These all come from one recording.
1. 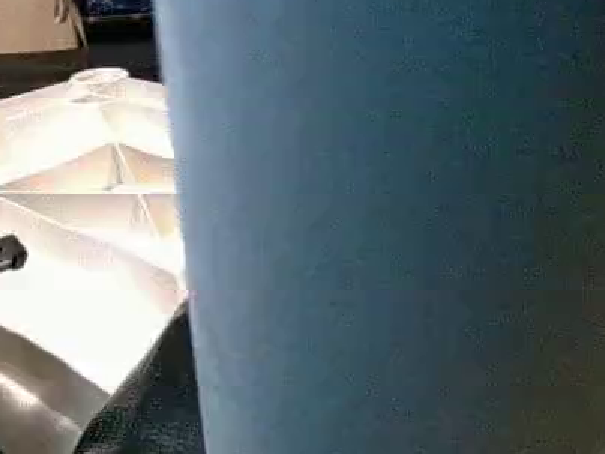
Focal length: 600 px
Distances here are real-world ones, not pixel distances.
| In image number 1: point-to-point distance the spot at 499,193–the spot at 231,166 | 2 centimeters |
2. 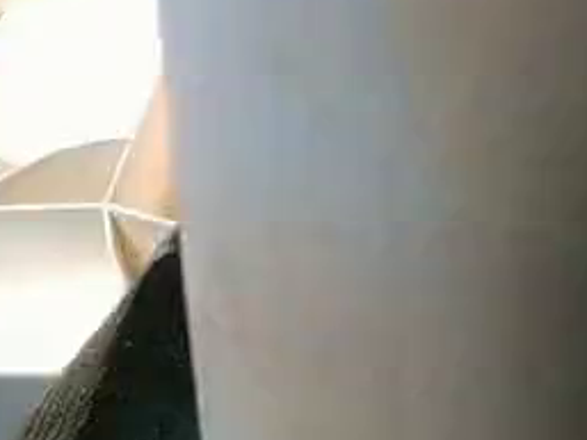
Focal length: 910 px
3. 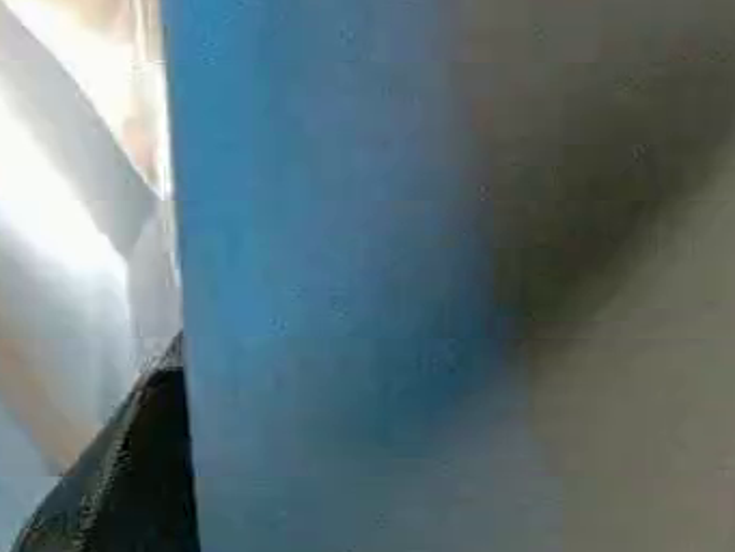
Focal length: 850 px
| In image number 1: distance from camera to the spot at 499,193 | 4 centimeters |
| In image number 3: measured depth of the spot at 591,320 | 5 centimeters |
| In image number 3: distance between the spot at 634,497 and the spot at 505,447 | 1 centimeter |
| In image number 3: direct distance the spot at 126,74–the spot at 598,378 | 31 centimeters |
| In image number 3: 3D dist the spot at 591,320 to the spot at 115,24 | 32 centimeters |
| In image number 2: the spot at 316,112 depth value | 5 centimeters |
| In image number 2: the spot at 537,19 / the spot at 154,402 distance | 5 centimeters |
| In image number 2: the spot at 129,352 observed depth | 8 centimeters |
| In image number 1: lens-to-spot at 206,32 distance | 5 centimeters |
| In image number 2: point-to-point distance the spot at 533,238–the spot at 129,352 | 4 centimeters |
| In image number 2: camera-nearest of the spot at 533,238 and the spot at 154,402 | the spot at 533,238 |
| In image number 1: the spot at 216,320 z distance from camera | 6 centimeters |
